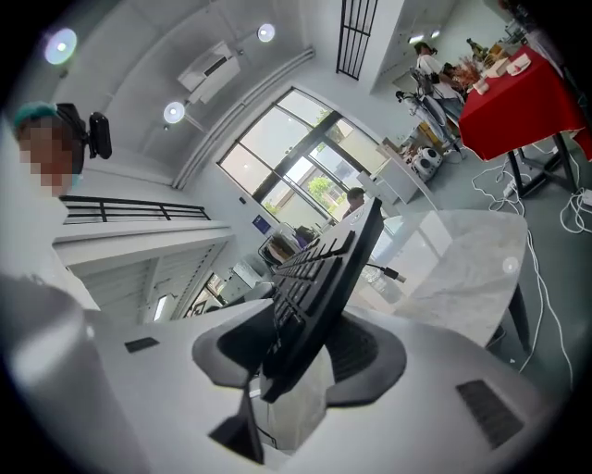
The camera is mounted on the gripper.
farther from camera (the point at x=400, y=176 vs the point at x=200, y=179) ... the point at x=200, y=179
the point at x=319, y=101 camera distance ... 10.0 ft
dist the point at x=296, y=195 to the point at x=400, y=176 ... 7.4 ft
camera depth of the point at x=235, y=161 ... 11.5 ft
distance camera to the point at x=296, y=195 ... 11.1 ft
